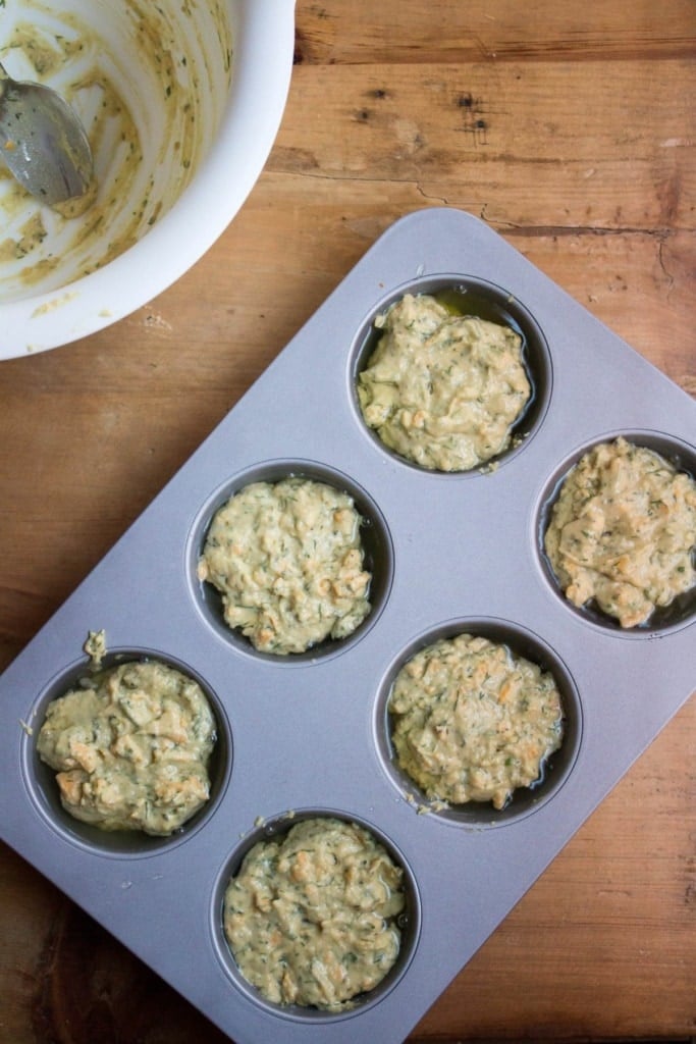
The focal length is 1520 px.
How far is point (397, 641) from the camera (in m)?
0.538
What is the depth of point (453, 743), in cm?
53.7
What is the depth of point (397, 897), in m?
0.539
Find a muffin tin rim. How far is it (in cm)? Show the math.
Position in the image: (278, 830)
Edges: (248, 832), (379, 1001)
Size in pixels = sqrt((379 - 248)**2 + (1001 - 832)**2) = 214 px
Real size ~ 7.5 cm
Distance from the camera = focal length * real size / size in pixels = 1520 * 7.5 / 214 = 53.3 cm
